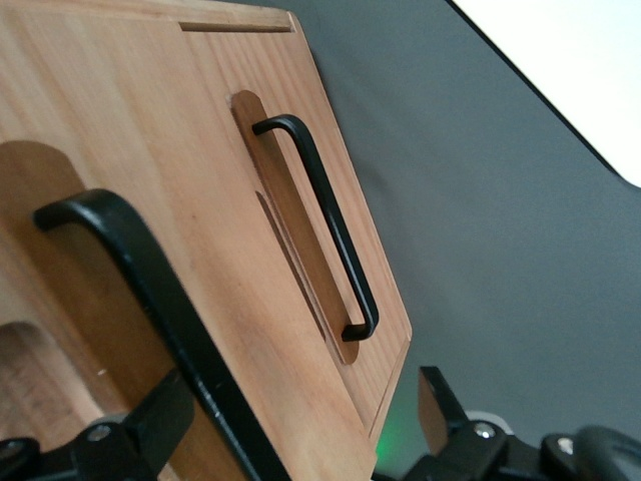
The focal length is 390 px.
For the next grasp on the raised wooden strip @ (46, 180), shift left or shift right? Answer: left
